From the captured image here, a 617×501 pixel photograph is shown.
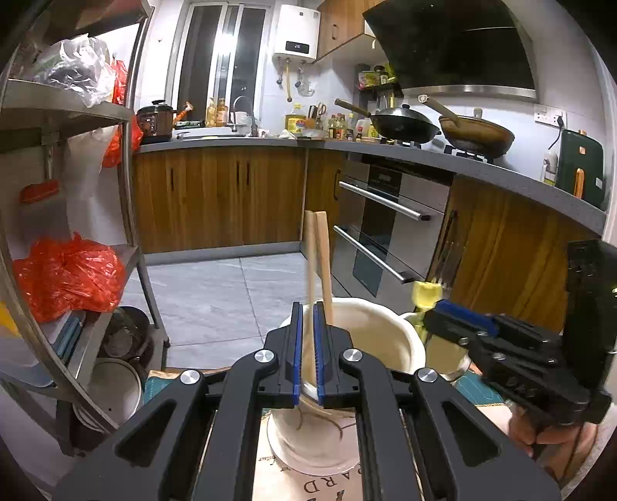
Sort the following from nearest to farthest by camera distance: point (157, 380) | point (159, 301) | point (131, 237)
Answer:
1. point (157, 380)
2. point (131, 237)
3. point (159, 301)

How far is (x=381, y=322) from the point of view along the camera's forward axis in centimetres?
14.6

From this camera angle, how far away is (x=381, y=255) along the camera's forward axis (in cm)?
85.6

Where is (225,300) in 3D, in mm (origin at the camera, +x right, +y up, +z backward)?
(-421, -246, -1175)

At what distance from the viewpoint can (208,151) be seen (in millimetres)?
1201

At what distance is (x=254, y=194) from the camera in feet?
4.66

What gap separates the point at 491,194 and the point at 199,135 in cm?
185.6

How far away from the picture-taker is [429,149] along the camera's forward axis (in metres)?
1.15

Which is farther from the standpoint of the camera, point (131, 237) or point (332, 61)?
point (332, 61)

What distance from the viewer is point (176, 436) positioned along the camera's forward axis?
0.133 ft

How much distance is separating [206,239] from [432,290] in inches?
57.32

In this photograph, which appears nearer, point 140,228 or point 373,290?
point 373,290

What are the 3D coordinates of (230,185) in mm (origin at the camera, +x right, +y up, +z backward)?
(-455, 405, -1342)

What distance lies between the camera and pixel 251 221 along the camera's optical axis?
4.902 ft

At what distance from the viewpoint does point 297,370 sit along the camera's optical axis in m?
0.07

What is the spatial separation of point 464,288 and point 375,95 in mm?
1556

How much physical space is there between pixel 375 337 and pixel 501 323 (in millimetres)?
114

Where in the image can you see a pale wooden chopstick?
[309,266]

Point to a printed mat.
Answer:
[309, 486]
